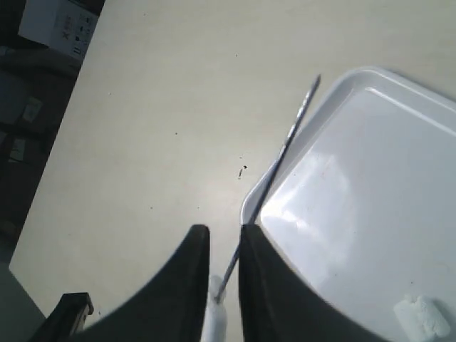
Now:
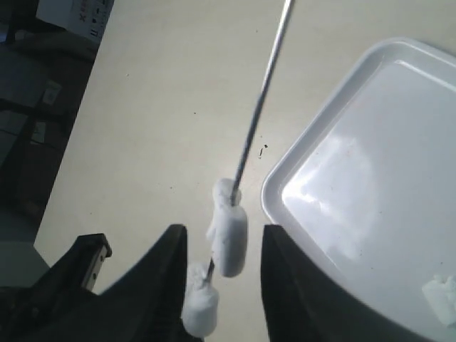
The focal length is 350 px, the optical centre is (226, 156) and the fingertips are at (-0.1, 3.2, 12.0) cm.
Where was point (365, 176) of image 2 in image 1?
[342, 194]
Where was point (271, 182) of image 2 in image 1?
[251, 201]
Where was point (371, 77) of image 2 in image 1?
[344, 102]
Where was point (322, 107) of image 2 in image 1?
[299, 129]
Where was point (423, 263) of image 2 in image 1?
[394, 284]
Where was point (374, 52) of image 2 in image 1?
[346, 79]
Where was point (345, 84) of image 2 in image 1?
[320, 108]
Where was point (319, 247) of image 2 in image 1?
[296, 267]
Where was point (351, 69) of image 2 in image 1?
[325, 94]
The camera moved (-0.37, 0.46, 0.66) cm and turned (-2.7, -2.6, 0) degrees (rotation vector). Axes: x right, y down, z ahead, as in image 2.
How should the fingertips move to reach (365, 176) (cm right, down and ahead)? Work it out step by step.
Match in image 1: (342, 194)
Lens distortion: small
With the camera's turn undone = (342, 194) rotated by (2.7, 2.6, 0) degrees = (359, 178)
Parallax in x = 359 - 365 = -6 px, too small to triangulate
Depth ≈ 28.4 cm
Right of the camera ≈ 11.1 cm
Down from the camera ≈ 1.6 cm
From the fingertips = (right, down, depth) - fingertips = (11.1, 1.6, 28.4) - (-0.1, 3.2, 12.0) = (11.2, -1.6, 16.4) cm
Between the fingers? no
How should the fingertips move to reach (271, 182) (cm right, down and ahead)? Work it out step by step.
Match in image 1: (251, 201)
Lens distortion: small
With the camera's turn undone = (251, 201) rotated by (2.7, 2.6, 0) degrees = (267, 184)
Parallax in x = 267 - 271 = -4 px, too small to triangulate
Depth ≈ 34.3 cm
Right of the camera = (x - centre x) * depth / focal length = (271 - 226) * 34.3 / 350 = 4.4 cm
Down from the camera = (y - centre y) * depth / focal length = (182 - 156) * 34.3 / 350 = 2.5 cm
From the fingertips = (right, down, depth) - fingertips = (4.4, 2.5, 34.3) - (-0.1, 3.2, 12.0) = (4.5, -0.7, 22.3) cm
Between the fingers? no
